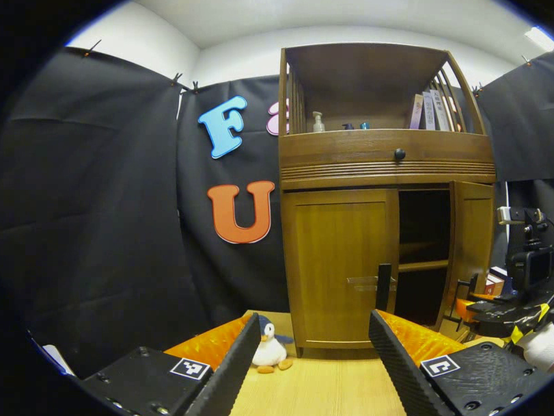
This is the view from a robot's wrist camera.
Query: In the actual world, the shoe cabinet at pixel 385,244 is how far from the point at 381,187? No need to be exact.
Result: Approximately 15 centimetres
Query: How far does the camera sit from the shoe cabinet at pixel 385,244? No need to be exact.
Result: Approximately 44 centimetres
Query: Tell me the distance from the camera to the plush penguin at pixel 269,347. No need to be exact.
Result: Approximately 50 centimetres
Query: Does the point at 172,222 or the point at 381,187 sit farther from the camera?
Result: The point at 172,222
Query: Checking: how far is the point at 349,142 from my camera right now? No need to be exact.
Result: Approximately 45 centimetres
